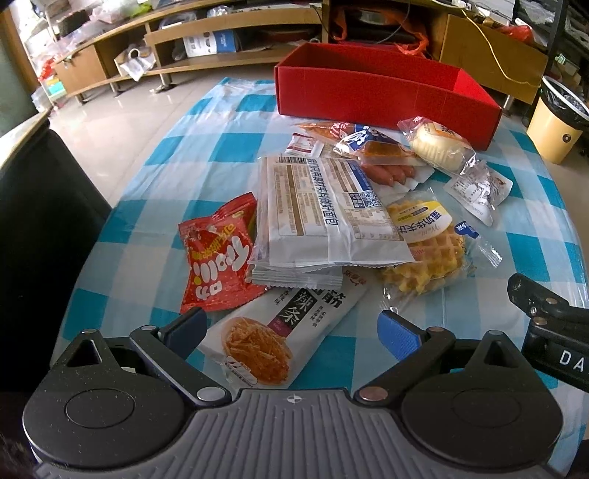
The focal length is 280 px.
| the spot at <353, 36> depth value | 0.725 m. |
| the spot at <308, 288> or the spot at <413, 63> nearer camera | The spot at <308, 288>. |
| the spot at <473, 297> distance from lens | 0.197 m. |
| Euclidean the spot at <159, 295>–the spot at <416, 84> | 0.348 m. |
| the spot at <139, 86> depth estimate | 1.077 m. |
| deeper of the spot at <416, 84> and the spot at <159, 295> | The spot at <416, 84>. |
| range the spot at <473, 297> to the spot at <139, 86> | 1.567 m. |
